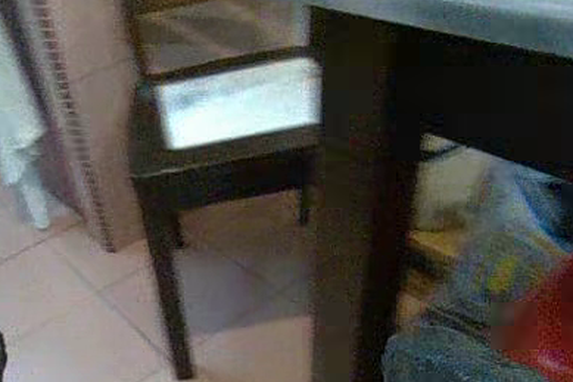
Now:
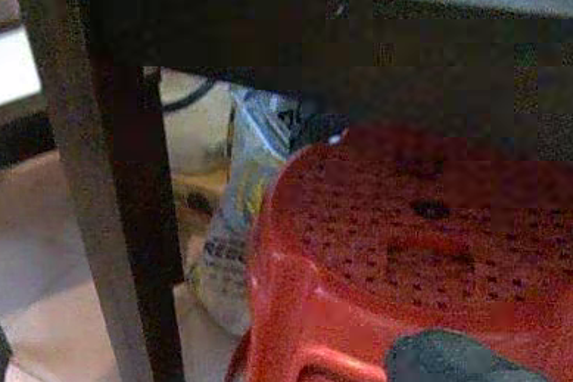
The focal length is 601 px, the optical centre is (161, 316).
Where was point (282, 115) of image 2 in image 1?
[552, 188]
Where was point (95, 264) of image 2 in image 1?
[318, 318]
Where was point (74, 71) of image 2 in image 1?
[362, 127]
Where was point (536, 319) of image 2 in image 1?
out of view
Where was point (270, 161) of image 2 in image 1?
[531, 239]
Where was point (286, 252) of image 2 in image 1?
[561, 359]
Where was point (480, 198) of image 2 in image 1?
out of view
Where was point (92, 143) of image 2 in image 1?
[357, 200]
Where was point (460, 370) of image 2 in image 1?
on the gripper
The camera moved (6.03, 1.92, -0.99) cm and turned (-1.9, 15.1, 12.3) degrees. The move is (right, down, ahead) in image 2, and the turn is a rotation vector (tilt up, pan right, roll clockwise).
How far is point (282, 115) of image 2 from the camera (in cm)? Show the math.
In image 1: (552, 188)
Lens distortion: small
Without the rotation = (552, 188) rotated by (1.9, -15.1, -12.3) degrees = (326, 127)
Shift in x = 326 − 282 = 44 px
Pixels from centre = 326 − 161 = 165 px
Depth = (focal length × move right − pixels from centre × move ahead) ÷ shift = (601 × 6.03 − 165 × (-0.99)) ÷ 44 = (3624.03 − (-163.35)) ÷ 44 = 3787.38 ÷ 44 = 86.1 cm
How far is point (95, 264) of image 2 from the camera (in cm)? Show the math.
In image 1: (318, 318)
Lens distortion: small
Without the rotation = (318, 318) rotated by (1.9, -15.1, -12.3) degrees = (152, 283)
Shift in x = 152 − 95 = 57 px
Pixels from centre = 152 − 161 = -9 px
Depth = (focal length × move right − pixels from centre × move ahead) ÷ shift = (601 × 6.03 − (-9) × (-0.99)) ÷ 57 = (3624.03 − 8.91) ÷ 57 = 3615.12 ÷ 57 = 63.4 cm
